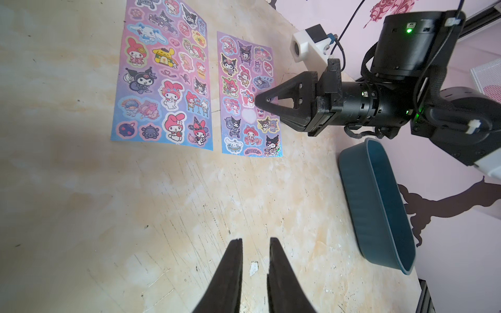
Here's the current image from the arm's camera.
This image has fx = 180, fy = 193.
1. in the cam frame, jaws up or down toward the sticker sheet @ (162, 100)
Up.
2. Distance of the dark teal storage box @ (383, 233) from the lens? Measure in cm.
31.0 cm.
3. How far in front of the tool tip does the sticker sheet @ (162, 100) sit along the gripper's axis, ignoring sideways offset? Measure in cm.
10.3 cm.
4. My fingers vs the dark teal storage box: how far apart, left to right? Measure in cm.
Right: 23.3 cm.
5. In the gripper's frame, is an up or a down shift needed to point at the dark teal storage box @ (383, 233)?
Down.
